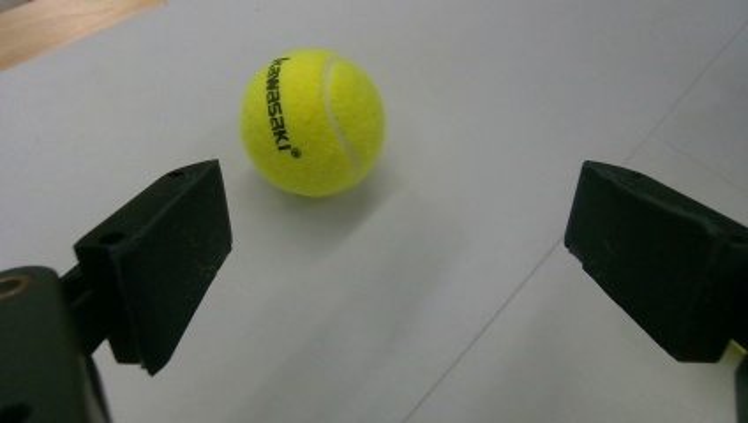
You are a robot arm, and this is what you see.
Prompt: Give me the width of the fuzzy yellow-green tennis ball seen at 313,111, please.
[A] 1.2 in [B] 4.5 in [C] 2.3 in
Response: C

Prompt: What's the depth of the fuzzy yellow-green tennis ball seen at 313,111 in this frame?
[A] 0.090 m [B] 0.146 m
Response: B

